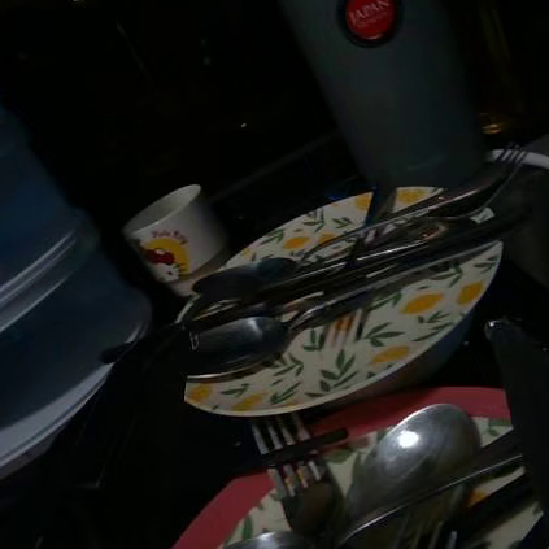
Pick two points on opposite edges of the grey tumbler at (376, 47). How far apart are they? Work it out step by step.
Real size ~ 10.5 cm
Edges: (317, 76), (446, 13)
Size in pixels = sqrt((446 - 317)**2 + (76 - 13)**2) = 144 px
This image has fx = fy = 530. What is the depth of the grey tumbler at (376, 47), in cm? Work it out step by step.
Distance = focal length * real size / size in pixels = 530 * 10.5 / 144 = 38.6 cm
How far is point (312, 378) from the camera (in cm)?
22.3
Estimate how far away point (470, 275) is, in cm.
23.1
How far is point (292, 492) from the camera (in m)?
0.212
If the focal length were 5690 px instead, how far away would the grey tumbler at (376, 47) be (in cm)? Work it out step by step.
Distance = focal length * real size / size in pixels = 5690 * 10.5 / 144 = 414.9 cm
